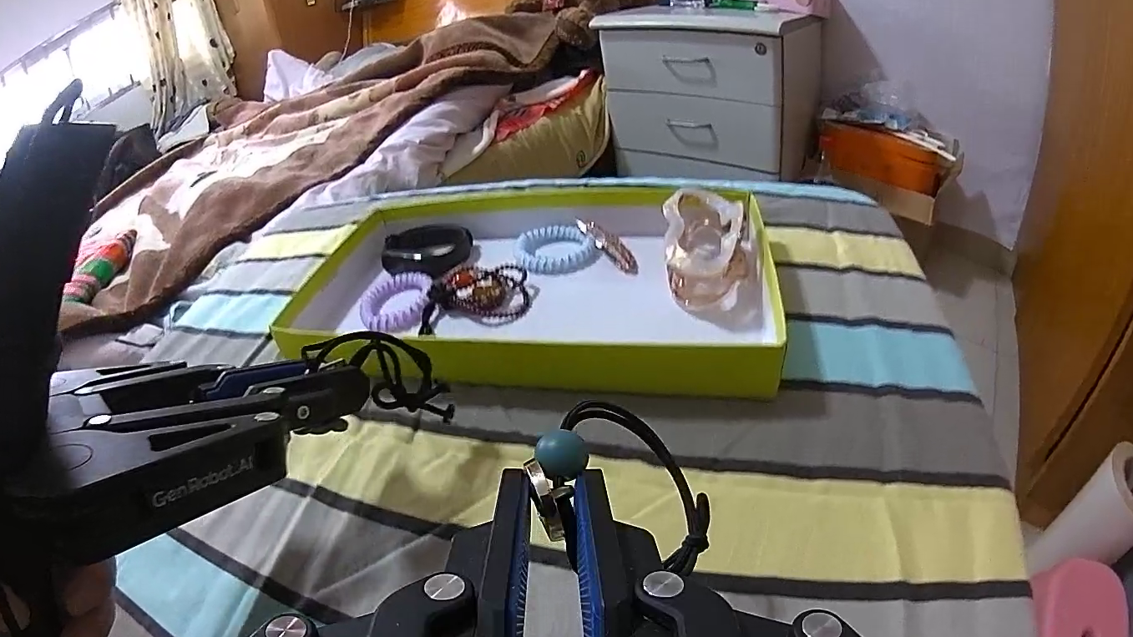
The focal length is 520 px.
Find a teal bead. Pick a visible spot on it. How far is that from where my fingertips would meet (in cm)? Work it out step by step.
Where the fingertips would meet: pixel (551, 499), depth ≈ 12.9 cm
Teal bead: pixel (561, 454), depth ≈ 12.1 cm
Forward = object depth - fingertip depth = 12.1 - 12.9 = -0.8 cm
Right of the fingertips ≈ 0.2 cm
Down from the fingertips ≈ -1.4 cm
Straight-line distance = sqrt(forward^2 + right^2 + down^2) = sqrt((-0.8)^2 + 0.2^2 + (-1.4)^2) = 1.6 cm
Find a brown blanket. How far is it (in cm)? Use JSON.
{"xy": [214, 190], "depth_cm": 77.4}
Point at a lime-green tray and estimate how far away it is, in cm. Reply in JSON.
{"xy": [673, 367], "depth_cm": 22.0}
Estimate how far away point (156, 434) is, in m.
0.104
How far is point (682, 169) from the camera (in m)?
1.029
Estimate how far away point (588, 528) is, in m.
0.097
